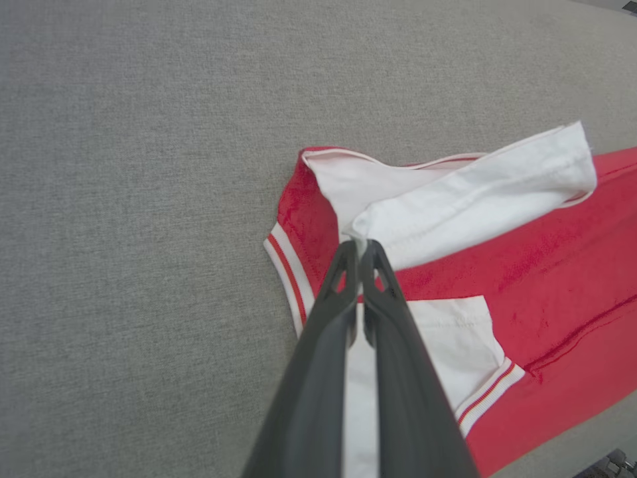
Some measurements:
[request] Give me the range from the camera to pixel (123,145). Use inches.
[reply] I'd estimate 7.9 inches.
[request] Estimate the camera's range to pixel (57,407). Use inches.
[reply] Around 6.6 inches.
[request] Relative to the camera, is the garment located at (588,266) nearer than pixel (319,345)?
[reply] No.
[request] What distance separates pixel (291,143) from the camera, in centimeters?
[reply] It's roughly 22.1 centimeters from the lens.
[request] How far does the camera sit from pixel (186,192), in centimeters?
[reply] About 20.0 centimeters from the camera.
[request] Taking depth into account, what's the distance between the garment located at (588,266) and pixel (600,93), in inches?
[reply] Best guess: 8.3 inches.
